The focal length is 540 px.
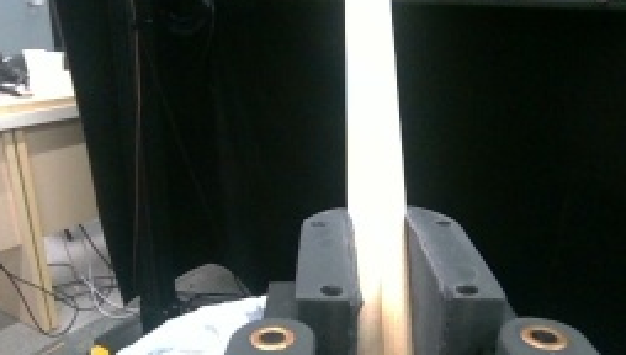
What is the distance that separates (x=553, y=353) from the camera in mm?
68

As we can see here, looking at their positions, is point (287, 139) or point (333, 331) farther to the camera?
point (287, 139)

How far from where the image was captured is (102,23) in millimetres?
1345

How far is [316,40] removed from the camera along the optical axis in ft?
4.24

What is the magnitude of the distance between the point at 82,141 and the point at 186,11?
21.35 inches

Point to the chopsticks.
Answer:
(378,176)

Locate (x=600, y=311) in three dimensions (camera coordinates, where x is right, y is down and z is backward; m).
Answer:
(0.584, 0.273, -1.053)

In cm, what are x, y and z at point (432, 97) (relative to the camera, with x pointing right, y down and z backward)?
(25.5, -16.9, -115.5)

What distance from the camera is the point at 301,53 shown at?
1327 millimetres

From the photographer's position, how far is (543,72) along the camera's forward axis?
3.332ft

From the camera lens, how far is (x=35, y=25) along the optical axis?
170.78 inches

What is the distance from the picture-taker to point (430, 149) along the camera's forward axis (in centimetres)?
118.9

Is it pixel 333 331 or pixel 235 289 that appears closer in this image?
pixel 333 331

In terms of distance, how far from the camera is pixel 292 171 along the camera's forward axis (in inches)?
56.94

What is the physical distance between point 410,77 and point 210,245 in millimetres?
858

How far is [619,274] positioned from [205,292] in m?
1.22

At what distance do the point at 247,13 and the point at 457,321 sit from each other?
139.0cm

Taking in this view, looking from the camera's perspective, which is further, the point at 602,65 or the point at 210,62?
the point at 210,62
